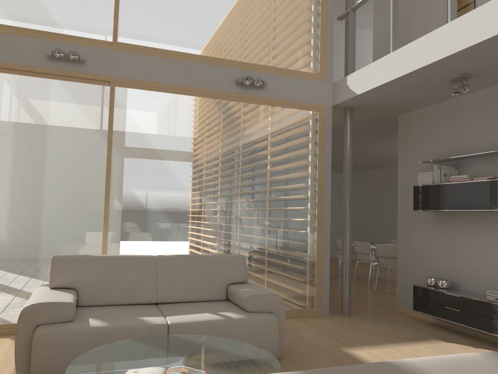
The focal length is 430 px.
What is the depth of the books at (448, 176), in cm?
497.9
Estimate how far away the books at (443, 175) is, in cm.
507.8
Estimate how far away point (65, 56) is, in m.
4.429
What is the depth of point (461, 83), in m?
4.284
